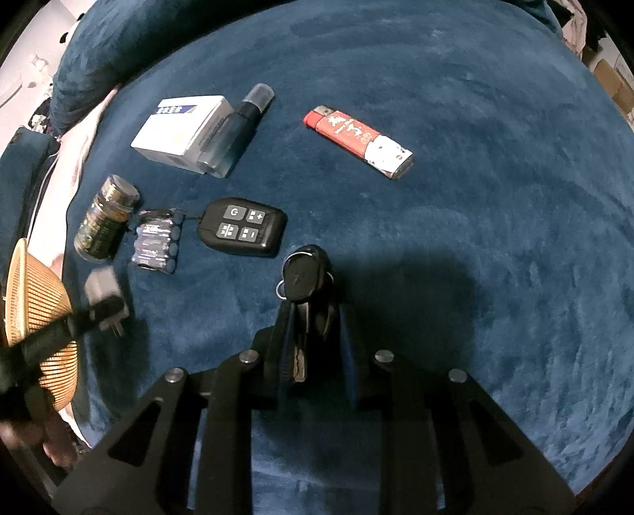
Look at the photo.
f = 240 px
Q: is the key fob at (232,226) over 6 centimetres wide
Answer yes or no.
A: No.
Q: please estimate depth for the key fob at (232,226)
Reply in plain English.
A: Looks like 14 centimetres.
